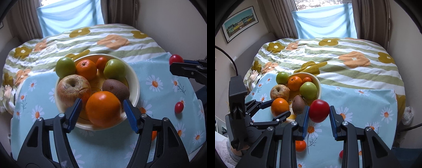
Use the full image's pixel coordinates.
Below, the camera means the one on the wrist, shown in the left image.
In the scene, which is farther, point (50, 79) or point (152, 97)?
point (50, 79)

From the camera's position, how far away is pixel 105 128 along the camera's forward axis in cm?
12.3

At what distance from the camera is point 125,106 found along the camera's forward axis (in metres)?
0.11

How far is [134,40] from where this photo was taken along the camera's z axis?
656 millimetres

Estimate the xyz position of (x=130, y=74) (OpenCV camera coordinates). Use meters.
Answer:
(0.067, -0.023, 0.194)

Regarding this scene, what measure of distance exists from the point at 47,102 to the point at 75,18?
1.40m

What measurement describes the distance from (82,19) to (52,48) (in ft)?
2.64

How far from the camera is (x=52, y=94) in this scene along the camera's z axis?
20.2cm

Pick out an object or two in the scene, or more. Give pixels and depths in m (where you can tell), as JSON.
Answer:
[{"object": "big orange fruit", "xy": [103, 108], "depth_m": 0.102}, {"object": "green apple", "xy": [114, 70], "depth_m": 0.175}, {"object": "cream bowl", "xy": [135, 82], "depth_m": 0.176}, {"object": "small red tomato", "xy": [179, 107]}, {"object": "small mandarin", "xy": [101, 63], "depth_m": 0.207}, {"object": "wrinkled apple", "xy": [72, 89], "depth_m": 0.132}]

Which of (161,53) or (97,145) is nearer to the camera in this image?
(97,145)

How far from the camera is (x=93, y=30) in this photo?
778mm

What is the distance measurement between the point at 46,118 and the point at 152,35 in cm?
123.8

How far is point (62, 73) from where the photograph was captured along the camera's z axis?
160 millimetres

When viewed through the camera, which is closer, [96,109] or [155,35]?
[96,109]

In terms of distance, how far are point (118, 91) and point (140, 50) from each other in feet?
1.82

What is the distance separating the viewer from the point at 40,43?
778 mm

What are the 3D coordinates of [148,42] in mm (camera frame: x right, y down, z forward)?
(422, -372, 587)

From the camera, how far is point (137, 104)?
178 millimetres
